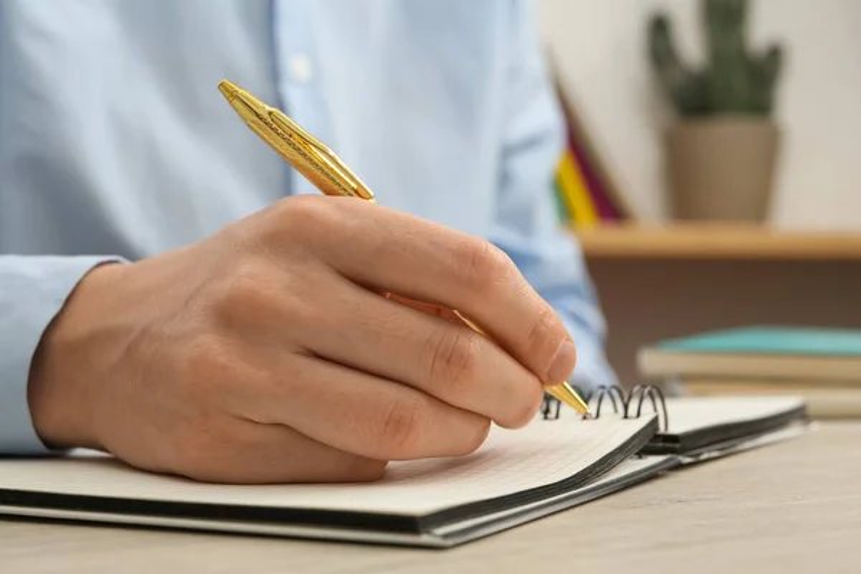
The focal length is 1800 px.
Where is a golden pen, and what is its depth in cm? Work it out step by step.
Position in the image: (327, 175)
Edge pixels: (224, 81), (589, 411)
Size in pixels = √((589 - 224)² + (411 - 81)²) = 492 px
True size ≈ 12.8 cm
Distance from the camera = focal length · true size / size in pixels = 1800 · 12.8 / 492 = 46.8 cm
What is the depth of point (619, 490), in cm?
46.6
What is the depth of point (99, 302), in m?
0.50
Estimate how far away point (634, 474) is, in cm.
47.4
